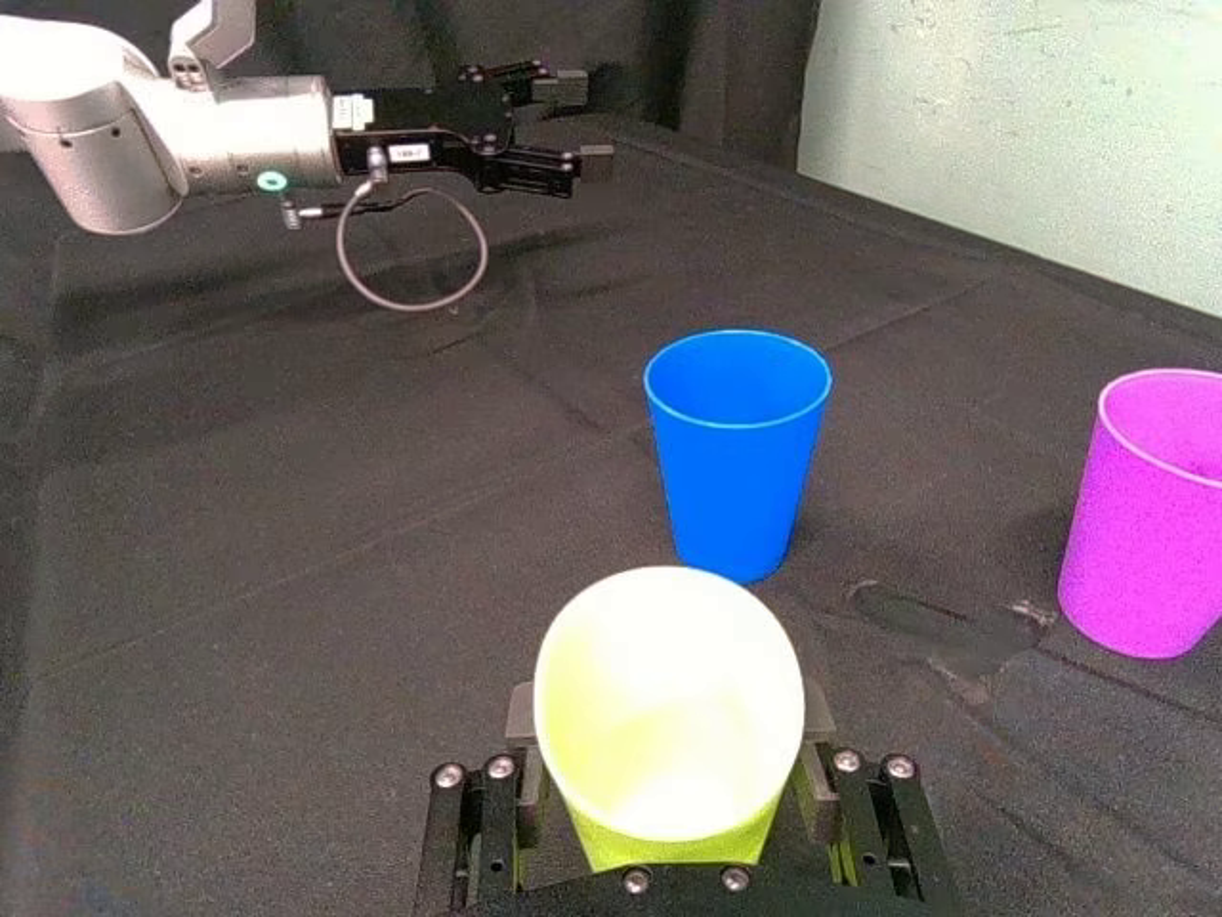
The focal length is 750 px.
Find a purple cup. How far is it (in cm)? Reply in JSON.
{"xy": [1142, 554], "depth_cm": 22.6}
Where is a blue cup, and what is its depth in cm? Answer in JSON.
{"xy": [736, 396], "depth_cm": 29.5}
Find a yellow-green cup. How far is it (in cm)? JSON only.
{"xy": [669, 677], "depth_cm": 17.8}
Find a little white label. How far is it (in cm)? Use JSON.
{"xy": [405, 151], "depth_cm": 40.7}
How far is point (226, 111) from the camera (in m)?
0.375
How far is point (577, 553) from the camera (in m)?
0.313
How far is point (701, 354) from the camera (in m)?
0.284
